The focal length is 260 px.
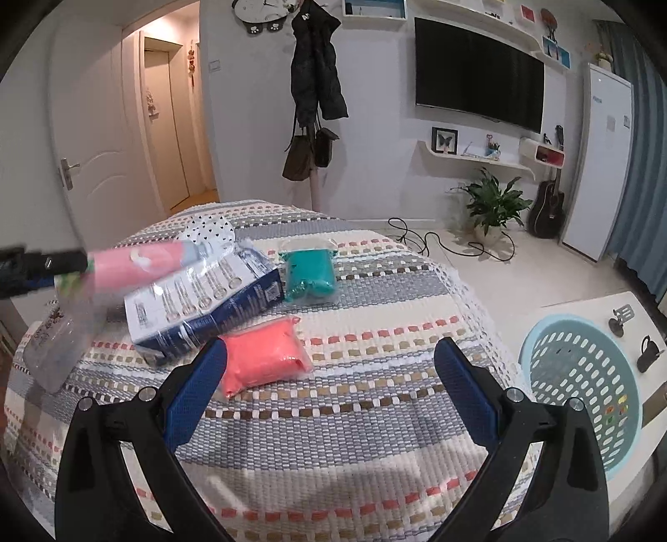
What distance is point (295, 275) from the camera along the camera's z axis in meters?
0.206

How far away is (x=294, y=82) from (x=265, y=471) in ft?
4.075

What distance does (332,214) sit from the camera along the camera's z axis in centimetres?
175.2

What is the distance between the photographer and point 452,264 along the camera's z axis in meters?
1.439

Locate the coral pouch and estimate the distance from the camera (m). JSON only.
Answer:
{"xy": [265, 361], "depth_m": 0.143}

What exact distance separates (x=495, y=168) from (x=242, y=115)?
1.762 meters

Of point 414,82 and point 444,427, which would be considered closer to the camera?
point 444,427

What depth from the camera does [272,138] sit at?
1.426 metres

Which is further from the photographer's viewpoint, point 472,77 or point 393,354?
point 472,77

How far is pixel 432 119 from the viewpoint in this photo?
1348mm

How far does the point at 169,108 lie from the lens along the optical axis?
211.9 centimetres

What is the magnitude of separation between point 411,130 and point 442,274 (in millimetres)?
1517

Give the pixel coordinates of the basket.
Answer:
(580, 386)

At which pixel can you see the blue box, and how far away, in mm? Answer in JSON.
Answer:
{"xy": [204, 307], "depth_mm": 170}

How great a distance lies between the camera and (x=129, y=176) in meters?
1.467

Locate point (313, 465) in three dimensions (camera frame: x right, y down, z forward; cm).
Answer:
(-1.1, 10.9, 11.3)

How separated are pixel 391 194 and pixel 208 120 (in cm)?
134.3

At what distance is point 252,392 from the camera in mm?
150

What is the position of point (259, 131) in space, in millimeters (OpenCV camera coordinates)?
(-464, -872, 1397)

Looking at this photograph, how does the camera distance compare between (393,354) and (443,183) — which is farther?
(443,183)
